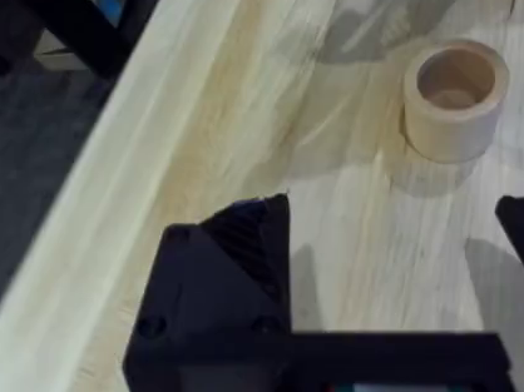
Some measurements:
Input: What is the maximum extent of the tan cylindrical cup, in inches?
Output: roughly 3.0 inches
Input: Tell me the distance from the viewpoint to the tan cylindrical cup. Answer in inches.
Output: roughly 11.5 inches
